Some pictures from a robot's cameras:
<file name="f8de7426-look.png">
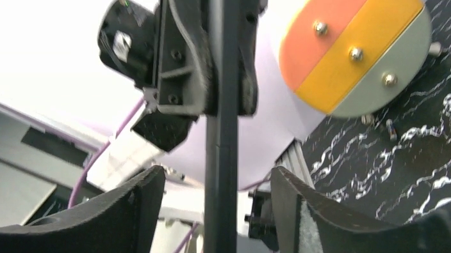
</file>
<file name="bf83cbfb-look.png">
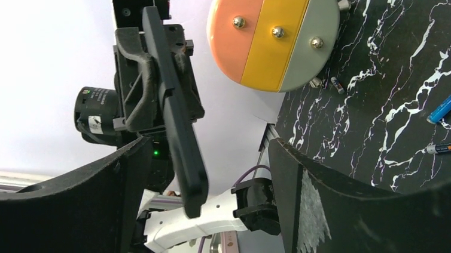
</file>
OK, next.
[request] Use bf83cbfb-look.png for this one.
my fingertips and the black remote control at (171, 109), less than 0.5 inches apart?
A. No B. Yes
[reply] A
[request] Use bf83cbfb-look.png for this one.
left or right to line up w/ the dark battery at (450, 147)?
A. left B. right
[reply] B
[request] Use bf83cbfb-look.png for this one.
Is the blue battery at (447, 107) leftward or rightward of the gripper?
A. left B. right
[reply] B
